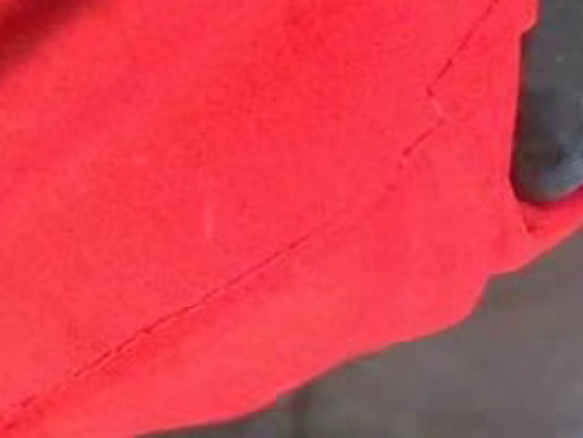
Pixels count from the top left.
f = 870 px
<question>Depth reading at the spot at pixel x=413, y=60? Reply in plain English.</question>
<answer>It's 6.3 cm away.</answer>
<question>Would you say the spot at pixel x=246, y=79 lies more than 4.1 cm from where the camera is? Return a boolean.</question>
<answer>true</answer>
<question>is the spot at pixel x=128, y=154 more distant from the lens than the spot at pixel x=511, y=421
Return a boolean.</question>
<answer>false</answer>
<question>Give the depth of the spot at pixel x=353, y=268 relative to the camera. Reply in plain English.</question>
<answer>Estimated at 8.1 cm.</answer>
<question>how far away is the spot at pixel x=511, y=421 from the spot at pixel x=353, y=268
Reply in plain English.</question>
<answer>Best guess: 51.2 cm.</answer>
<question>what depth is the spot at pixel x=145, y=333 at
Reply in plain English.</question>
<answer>The depth is 7.5 cm.</answer>
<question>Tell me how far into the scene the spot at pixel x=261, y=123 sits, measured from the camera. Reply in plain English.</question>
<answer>It's roughly 6.4 cm from the lens.</answer>
